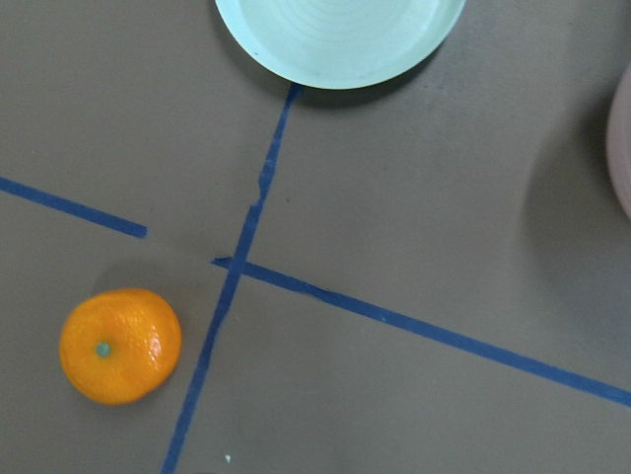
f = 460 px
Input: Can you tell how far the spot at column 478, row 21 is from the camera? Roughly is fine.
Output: 334 mm
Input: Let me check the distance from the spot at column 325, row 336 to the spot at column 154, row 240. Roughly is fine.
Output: 145 mm
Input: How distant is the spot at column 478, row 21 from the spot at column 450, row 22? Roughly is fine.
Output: 30 mm
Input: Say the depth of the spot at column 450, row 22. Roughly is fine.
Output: 319 mm
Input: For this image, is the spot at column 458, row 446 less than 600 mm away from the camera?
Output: Yep
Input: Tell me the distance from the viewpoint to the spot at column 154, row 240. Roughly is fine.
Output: 340 mm
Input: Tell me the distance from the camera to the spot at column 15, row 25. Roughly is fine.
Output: 351 mm
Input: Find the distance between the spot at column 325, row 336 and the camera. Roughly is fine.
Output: 331 mm
